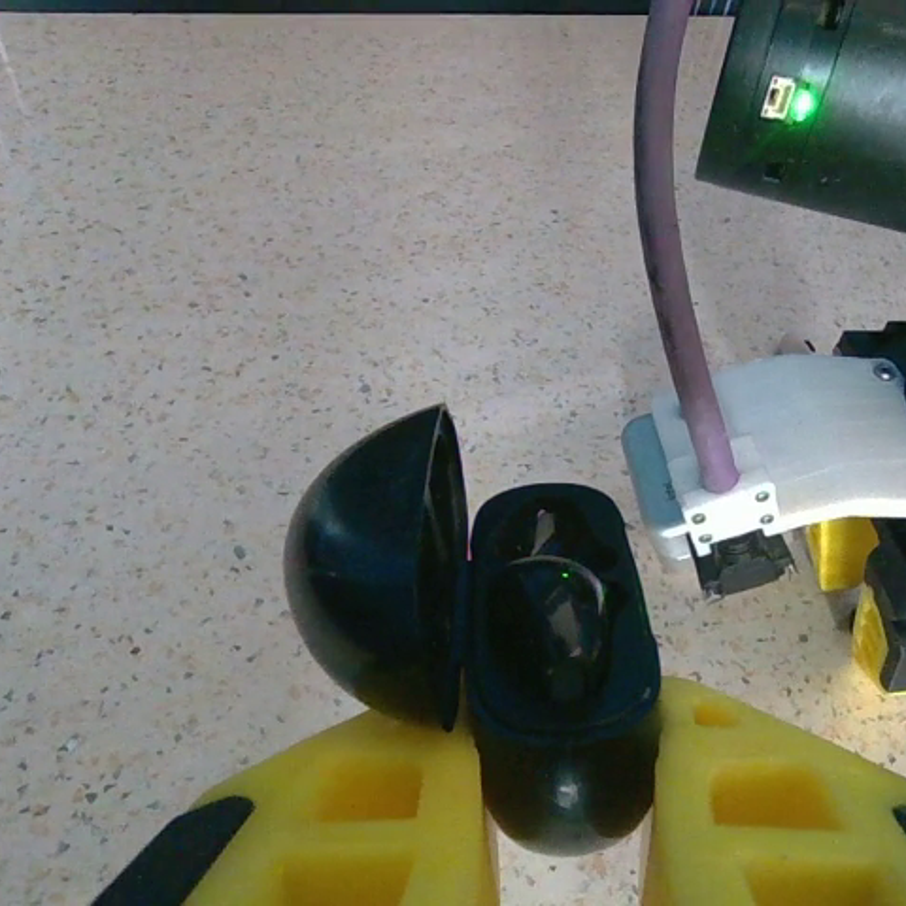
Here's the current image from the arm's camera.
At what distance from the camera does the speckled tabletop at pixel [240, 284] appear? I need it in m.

0.320

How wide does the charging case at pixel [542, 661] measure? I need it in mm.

45

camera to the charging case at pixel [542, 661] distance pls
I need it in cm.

6.9

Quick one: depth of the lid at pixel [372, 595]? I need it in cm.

6.6

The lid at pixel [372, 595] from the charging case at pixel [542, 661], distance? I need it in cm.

1.7

